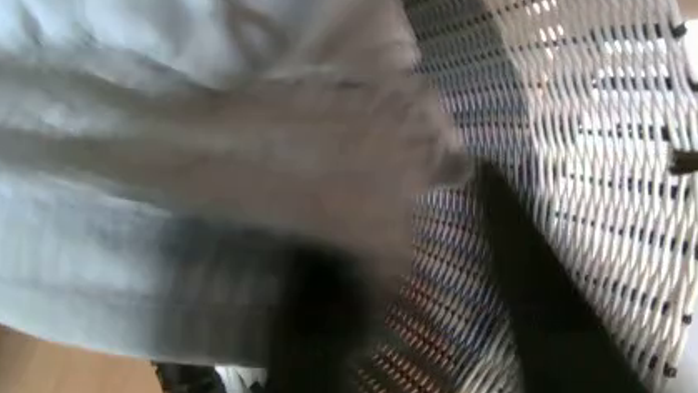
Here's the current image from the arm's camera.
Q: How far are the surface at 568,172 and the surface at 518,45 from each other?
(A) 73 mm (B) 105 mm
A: (B)
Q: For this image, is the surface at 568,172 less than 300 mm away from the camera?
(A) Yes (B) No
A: (B)
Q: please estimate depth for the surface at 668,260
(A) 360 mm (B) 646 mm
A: (A)
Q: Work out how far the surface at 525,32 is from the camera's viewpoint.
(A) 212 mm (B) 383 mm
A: (B)
